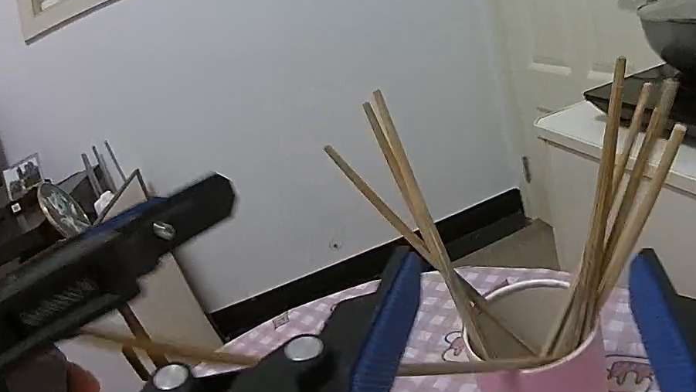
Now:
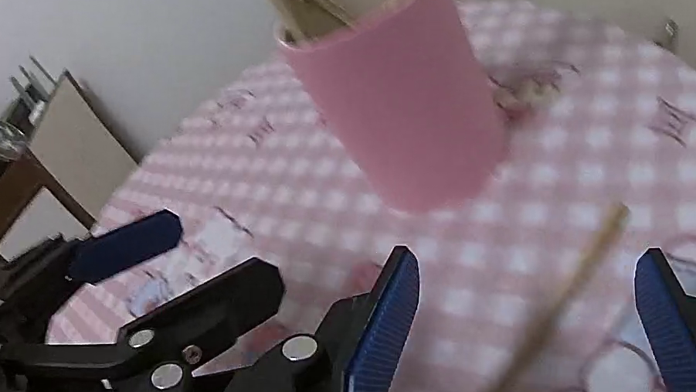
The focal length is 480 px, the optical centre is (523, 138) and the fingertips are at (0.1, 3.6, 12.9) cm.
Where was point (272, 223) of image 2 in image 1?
out of view
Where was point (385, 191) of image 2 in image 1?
out of view
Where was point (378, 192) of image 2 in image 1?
out of view
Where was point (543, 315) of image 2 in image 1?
out of view
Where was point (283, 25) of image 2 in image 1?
[464, 331]
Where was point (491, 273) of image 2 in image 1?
out of view
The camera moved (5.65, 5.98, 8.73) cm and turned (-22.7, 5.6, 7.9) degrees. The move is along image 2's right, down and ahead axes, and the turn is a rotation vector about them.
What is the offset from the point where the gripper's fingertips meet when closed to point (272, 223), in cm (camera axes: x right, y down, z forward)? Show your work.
Same point in image 1: out of view, so can't triangulate
Estimated depth: about 26.0 cm
Right of the camera: about -15.3 cm
Down from the camera: about 5.1 cm
From the fingertips = (right, down, depth) - fingertips = (-15.3, 5.1, 26.0) - (0.1, 3.6, 12.9) = (-15.4, 1.5, 13.1) cm
Would the fingertips close on that exact spot? no
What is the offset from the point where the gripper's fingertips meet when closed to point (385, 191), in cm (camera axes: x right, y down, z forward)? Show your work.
Same point in image 1: out of view, so can't triangulate
Estimated depth: about 23.2 cm
Right of the camera: about -6.9 cm
Down from the camera: about 2.6 cm
From the fingertips = (right, down, depth) - fingertips = (-6.9, 2.6, 23.2) - (0.1, 3.6, 12.9) = (-7.0, -1.0, 10.3) cm
Would the fingertips close on that exact spot? no
